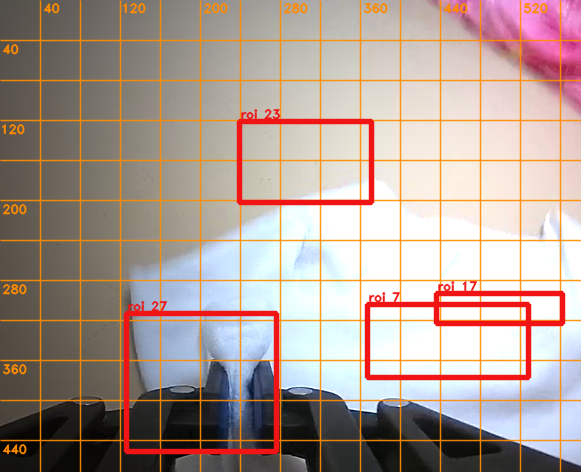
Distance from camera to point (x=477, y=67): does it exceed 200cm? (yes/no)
no
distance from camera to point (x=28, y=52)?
Somewhere near 40.2cm.
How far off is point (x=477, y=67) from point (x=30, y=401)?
Best guess: 91.6cm.
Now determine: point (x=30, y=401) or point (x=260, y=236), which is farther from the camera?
Point (x=260, y=236) is further.
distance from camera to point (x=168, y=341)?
It's about 19.5cm away.
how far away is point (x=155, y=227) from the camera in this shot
Roughly 26.6cm from the viewpoint.
